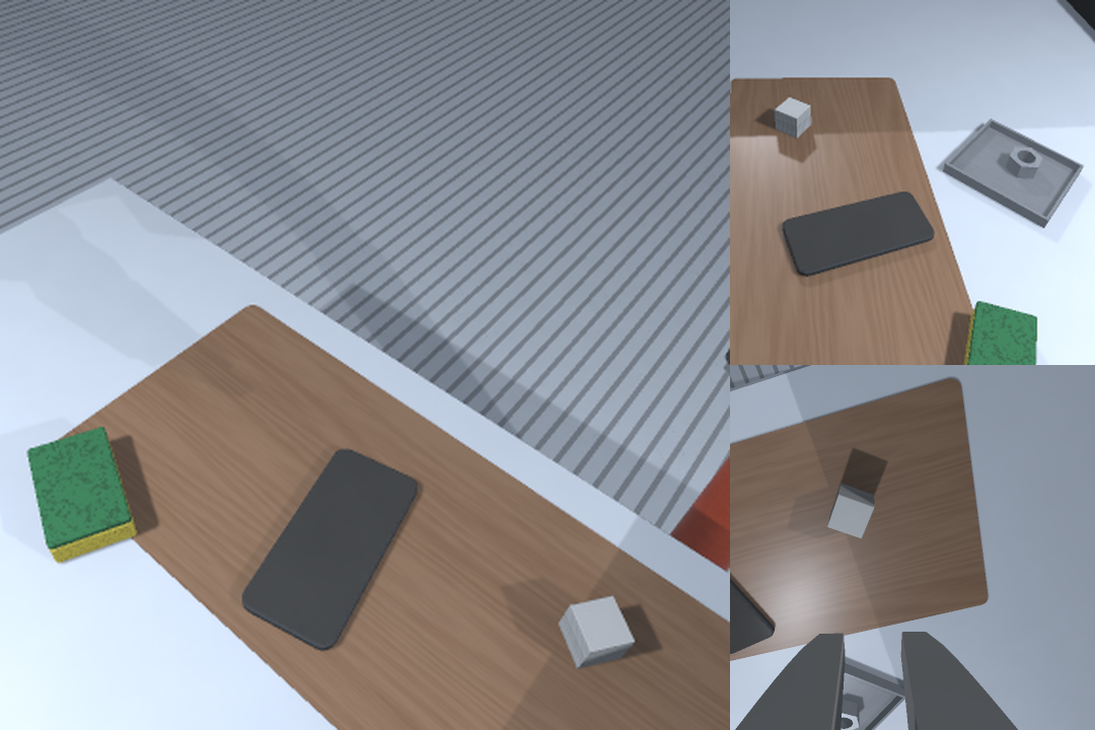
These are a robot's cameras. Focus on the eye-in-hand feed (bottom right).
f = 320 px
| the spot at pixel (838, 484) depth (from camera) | 28.6 cm. |
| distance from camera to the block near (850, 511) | 26.6 cm. |
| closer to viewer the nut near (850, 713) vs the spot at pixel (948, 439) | The spot at pixel (948, 439). |
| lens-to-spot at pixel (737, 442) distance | 25.6 cm. |
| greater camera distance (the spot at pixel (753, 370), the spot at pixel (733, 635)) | The spot at pixel (753, 370). |
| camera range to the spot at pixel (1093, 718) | 50.7 cm. |
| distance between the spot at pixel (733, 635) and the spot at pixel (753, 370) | 83.3 cm. |
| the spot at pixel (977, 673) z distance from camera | 43.3 cm. |
